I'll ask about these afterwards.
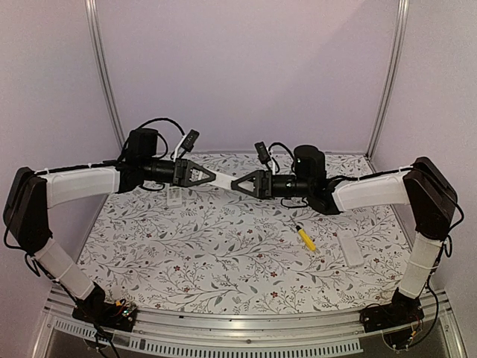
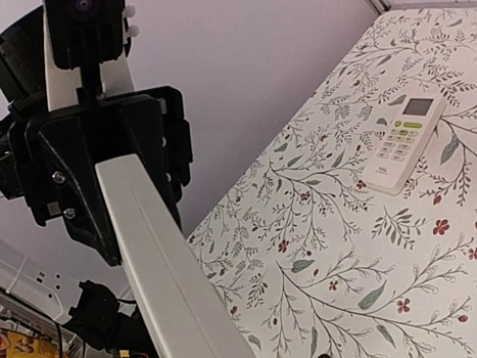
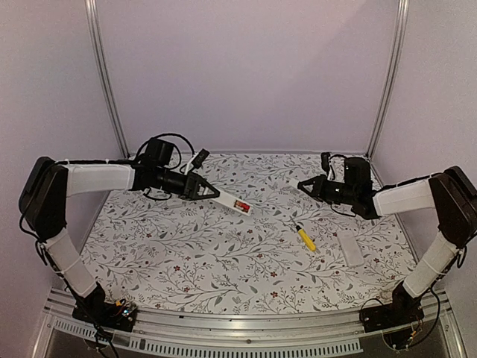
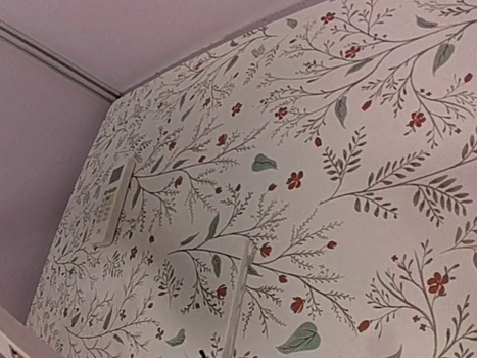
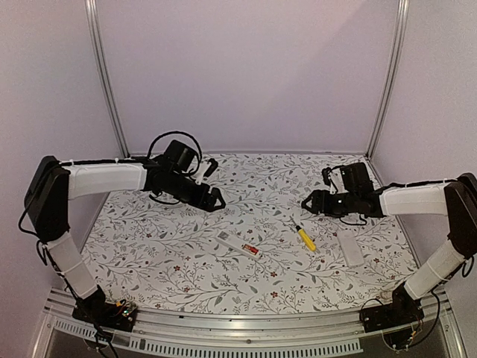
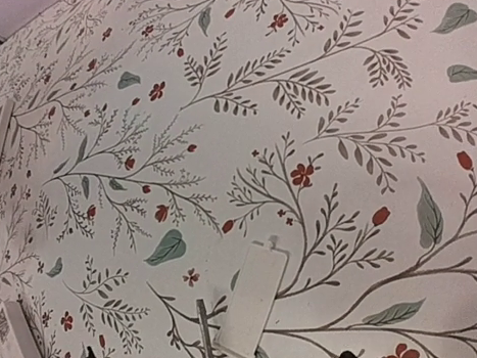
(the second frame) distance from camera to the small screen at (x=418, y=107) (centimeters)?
37.1 cm
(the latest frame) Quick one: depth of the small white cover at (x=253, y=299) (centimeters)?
17.5 cm
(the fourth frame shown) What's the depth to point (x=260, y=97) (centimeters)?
36.7 cm
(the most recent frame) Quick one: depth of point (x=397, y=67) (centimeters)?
17.3 cm
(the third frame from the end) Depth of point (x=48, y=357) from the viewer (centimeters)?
19.0 cm
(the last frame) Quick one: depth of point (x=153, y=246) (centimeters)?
21.9 cm
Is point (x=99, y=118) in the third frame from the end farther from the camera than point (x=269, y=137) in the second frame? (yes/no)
Yes
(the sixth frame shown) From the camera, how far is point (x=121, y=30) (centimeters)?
32.4 cm
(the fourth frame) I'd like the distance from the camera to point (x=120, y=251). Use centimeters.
43.7 cm
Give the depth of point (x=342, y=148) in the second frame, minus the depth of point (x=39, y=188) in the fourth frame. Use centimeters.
-24.8 cm
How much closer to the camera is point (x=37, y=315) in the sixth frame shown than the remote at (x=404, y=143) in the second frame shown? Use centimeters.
9.0 cm
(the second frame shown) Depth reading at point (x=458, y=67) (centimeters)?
36.9 cm
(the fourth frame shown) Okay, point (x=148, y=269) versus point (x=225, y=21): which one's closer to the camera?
Point (x=148, y=269)
